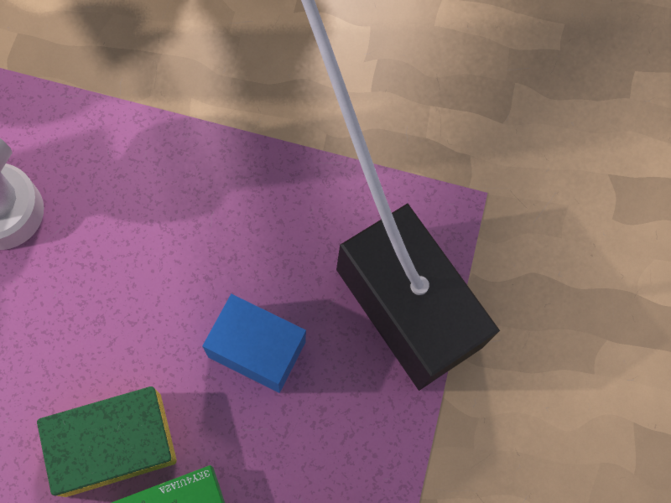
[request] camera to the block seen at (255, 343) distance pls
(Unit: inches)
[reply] Roughly 27.4 inches.
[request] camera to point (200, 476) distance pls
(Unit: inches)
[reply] Roughly 26.8 inches.
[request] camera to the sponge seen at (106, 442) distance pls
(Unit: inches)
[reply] Roughly 26.7 inches.
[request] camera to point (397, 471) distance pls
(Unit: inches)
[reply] Roughly 28.2 inches.
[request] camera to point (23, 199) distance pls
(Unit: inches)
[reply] Roughly 29.1 inches.
